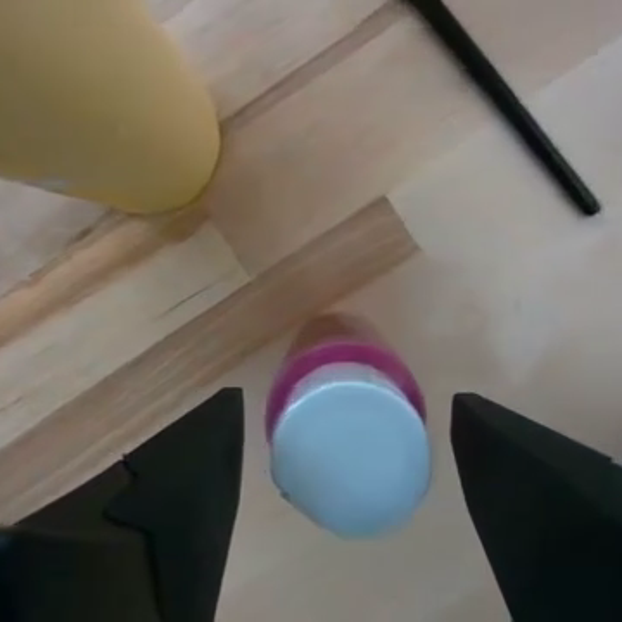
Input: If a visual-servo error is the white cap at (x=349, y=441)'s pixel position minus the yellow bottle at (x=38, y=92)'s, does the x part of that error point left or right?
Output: right
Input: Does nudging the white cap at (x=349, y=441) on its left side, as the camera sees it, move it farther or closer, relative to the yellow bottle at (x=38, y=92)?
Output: farther
